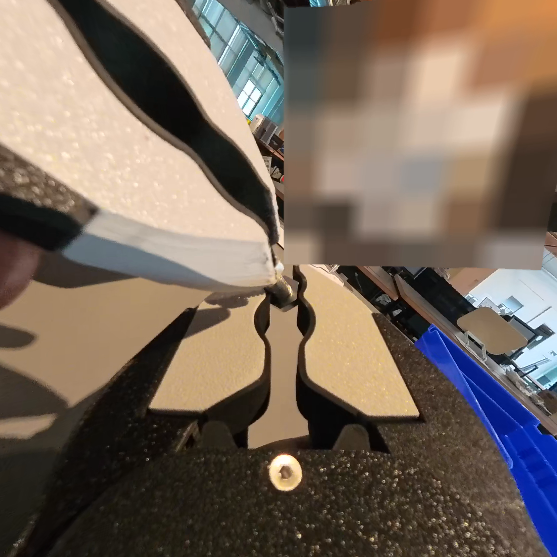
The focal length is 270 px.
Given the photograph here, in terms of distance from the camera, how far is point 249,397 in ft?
0.227

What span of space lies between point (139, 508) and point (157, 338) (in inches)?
1.75

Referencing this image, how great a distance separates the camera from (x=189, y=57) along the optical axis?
68mm

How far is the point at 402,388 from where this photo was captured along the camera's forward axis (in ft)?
0.218

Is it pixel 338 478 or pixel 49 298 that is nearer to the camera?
pixel 338 478

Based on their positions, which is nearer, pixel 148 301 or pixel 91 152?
pixel 91 152

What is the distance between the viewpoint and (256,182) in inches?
3.15

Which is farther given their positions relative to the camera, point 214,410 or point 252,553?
point 214,410

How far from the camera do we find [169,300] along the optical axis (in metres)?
0.237

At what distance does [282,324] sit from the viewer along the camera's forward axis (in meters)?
0.331

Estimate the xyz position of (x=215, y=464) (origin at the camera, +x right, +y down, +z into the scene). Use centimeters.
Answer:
(-1.1, 3.4, 4.9)

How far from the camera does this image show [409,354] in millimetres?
77

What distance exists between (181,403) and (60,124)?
57mm

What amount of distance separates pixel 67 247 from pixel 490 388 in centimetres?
54.9

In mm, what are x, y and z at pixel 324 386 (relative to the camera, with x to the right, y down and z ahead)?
(12, 27, 67)

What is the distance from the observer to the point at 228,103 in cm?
7.6

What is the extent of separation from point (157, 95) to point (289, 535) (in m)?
0.092
